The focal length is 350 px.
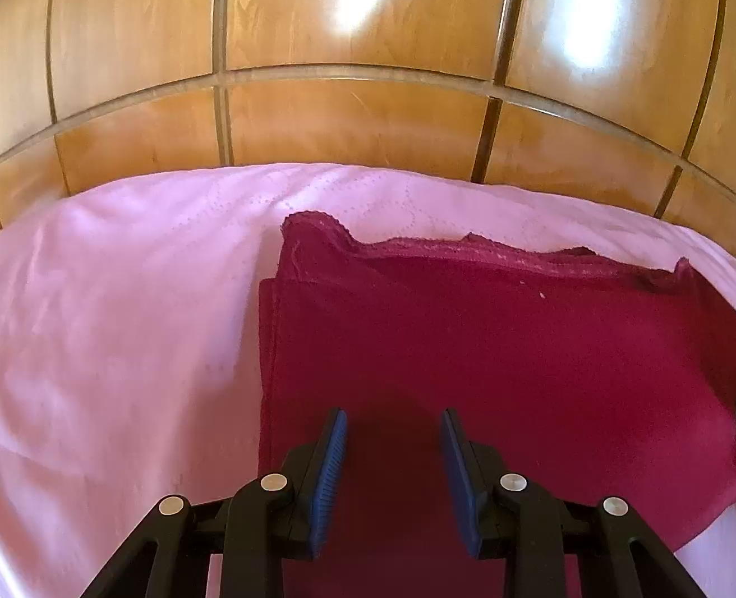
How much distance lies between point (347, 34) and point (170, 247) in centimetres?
32.1

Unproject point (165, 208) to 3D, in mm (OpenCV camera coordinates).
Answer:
(-221, -102, 320)

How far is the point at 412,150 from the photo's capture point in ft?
1.44

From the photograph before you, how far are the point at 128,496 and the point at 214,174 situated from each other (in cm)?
36.2

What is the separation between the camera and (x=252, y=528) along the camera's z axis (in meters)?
0.06

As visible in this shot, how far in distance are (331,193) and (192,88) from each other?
0.28 m

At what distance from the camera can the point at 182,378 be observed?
178 mm

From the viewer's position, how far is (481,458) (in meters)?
0.09

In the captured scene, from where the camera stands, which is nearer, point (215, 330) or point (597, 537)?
point (597, 537)

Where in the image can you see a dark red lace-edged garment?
[479, 339]

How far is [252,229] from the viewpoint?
28.7cm

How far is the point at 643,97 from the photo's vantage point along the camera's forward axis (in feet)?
1.09

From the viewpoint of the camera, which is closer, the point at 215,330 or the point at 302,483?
the point at 302,483

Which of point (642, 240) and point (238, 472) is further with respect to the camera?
point (642, 240)

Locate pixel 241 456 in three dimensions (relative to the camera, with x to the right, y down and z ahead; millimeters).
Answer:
(-63, 74, 146)

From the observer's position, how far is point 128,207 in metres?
0.32

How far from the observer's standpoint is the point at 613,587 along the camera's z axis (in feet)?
0.12

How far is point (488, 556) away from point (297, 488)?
0.05 metres
